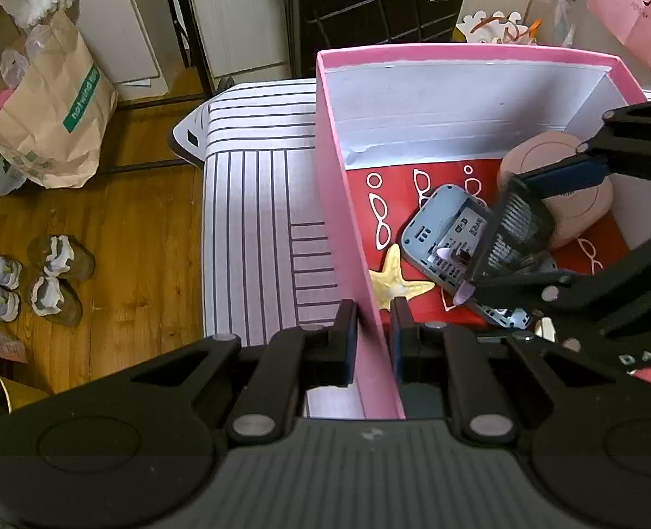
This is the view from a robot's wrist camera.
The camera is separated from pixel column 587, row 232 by 242mm.
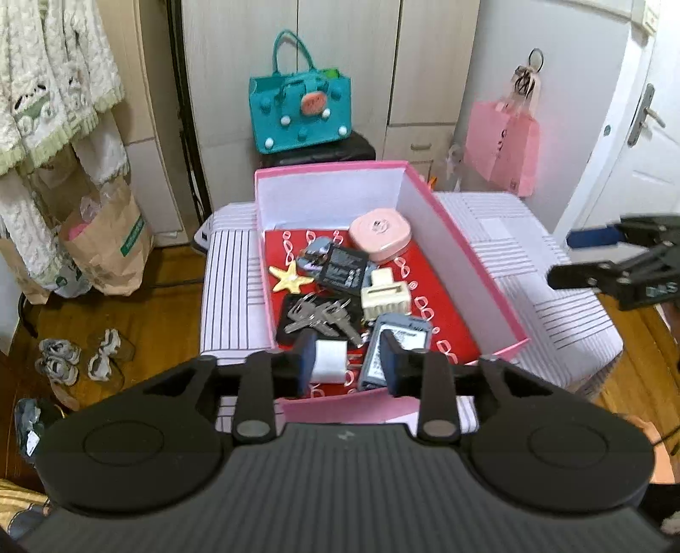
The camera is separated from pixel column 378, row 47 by 917mm.
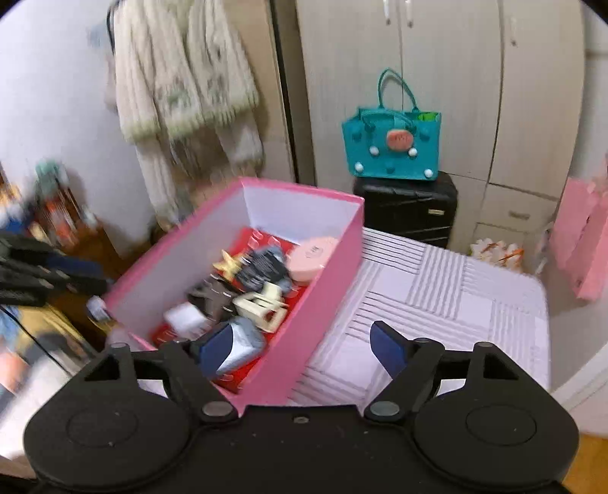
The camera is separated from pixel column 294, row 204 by 421mm.
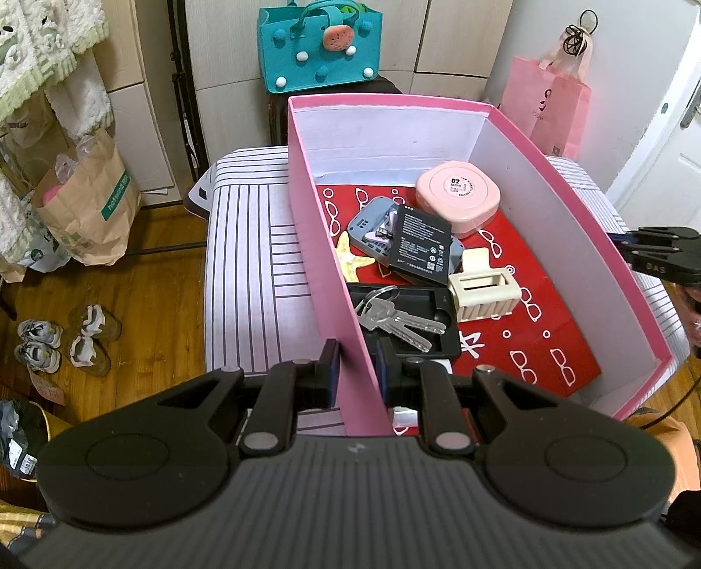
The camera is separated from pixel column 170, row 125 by 981mm.
